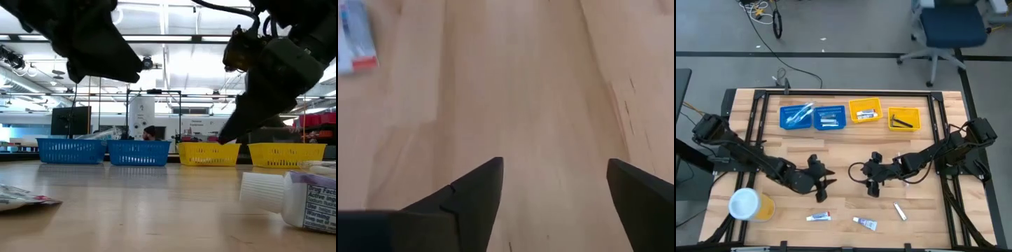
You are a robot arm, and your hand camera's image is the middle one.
In the end effector frame, the vertical misalignment between the approach axis and the white toothpaste tube located at <355, 38> is 2.3 inches up.
The left/right gap between the gripper fingers and the white toothpaste tube located at <355, 38> measures 7.0 inches left.
The white toothpaste tube located at <355, 38> is at a depth of 8.2 inches.
